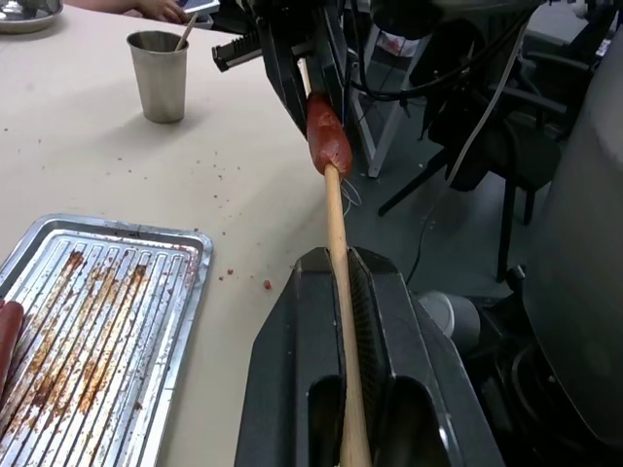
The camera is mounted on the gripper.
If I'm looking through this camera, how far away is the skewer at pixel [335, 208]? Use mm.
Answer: 117 mm.
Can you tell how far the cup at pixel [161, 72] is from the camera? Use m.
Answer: 0.404 m.
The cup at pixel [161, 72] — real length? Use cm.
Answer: 9.9 cm.
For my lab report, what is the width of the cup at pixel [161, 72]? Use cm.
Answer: 5.2 cm.
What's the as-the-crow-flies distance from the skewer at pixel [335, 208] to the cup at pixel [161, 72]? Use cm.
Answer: 36.8 cm.
